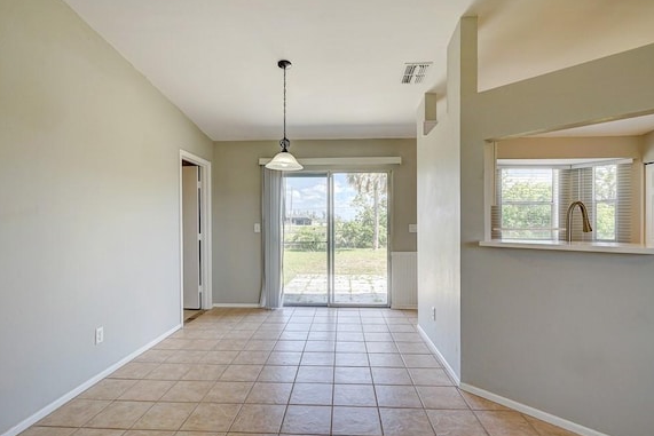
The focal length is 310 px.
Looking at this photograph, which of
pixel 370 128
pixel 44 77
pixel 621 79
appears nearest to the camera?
pixel 621 79

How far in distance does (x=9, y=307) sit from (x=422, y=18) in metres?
3.32

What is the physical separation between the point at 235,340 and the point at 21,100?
2.67 metres

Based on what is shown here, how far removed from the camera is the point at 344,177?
15.4 ft

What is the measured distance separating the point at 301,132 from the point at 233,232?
1.81m

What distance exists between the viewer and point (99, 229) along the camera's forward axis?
8.42ft

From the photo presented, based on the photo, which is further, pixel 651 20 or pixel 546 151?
pixel 546 151

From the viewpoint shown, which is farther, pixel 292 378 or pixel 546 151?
pixel 546 151

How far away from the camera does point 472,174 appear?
2.33 metres

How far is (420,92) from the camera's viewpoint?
11.4 ft

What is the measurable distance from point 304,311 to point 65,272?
288 cm

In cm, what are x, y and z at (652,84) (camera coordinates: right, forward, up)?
(171, 166, 70)

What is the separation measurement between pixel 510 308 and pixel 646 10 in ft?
7.59

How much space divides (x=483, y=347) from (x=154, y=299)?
3145 millimetres

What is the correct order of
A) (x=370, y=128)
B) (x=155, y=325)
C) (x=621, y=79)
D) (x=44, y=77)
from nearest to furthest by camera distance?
(x=621, y=79) → (x=44, y=77) → (x=155, y=325) → (x=370, y=128)

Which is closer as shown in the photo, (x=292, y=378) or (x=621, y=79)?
(x=621, y=79)

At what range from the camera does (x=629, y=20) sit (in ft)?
7.62

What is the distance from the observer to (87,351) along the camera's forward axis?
2.43m

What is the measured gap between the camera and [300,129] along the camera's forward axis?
4451mm

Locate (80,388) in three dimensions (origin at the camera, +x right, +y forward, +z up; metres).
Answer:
(-1.85, 2.35, -1.28)

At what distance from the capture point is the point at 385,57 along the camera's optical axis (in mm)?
2826

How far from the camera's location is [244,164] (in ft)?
15.6

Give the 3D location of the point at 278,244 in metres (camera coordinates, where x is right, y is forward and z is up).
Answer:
(-0.71, 4.64, -0.39)
